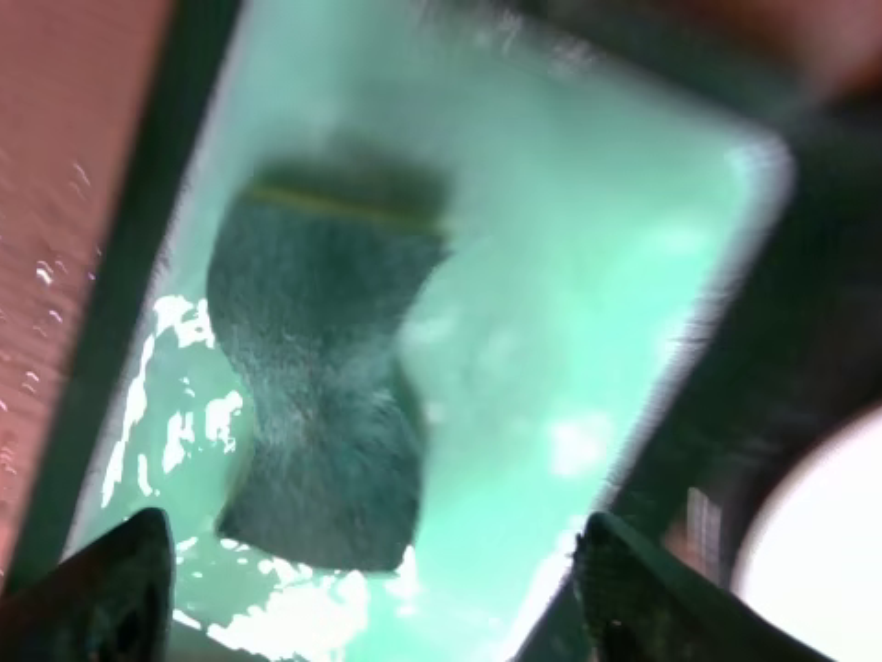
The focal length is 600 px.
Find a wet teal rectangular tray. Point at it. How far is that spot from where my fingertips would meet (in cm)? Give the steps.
Where the fingertips would meet: pixel (369, 543), depth: about 9.5 cm
Wet teal rectangular tray: pixel (618, 182), depth: about 18.4 cm
Ahead = object depth - fingertip depth = 18.4 - 9.5 = 8.9 cm
Right of the fingertips: about 7.6 cm
Down from the fingertips: about -8.0 cm
Straight-line distance = sqrt(ahead^2 + right^2 + down^2) = sqrt(8.9^2 + 7.6^2 + (-8.0)^2) = 14.2 cm
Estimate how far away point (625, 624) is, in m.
0.08
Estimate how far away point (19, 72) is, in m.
0.18
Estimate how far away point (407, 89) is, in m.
0.18
